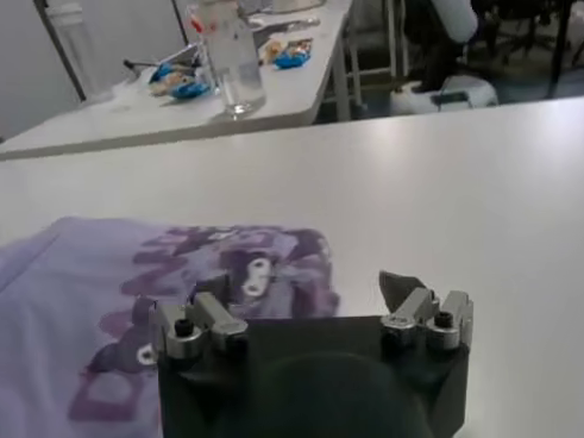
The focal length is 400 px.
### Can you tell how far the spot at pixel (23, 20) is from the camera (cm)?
about 171.6 cm

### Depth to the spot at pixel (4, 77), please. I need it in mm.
about 1624 mm

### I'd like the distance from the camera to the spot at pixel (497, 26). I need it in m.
about 2.841 m

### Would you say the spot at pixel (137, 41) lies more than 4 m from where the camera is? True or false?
false

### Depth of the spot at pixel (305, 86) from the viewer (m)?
about 0.694 m

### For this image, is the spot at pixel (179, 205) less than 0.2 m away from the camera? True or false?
false

